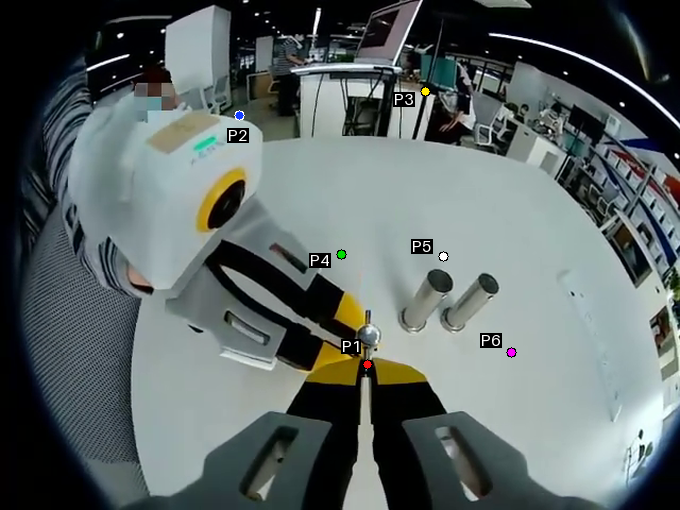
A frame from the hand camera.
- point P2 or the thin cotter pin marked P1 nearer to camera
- the thin cotter pin marked P1
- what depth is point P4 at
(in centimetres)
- 23.4 centimetres
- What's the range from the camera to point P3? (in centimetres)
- 130.8 centimetres
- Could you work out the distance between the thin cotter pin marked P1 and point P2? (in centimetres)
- 446.6 centimetres
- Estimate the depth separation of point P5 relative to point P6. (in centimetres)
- 7.3 centimetres
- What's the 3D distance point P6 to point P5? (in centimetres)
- 13.5 centimetres
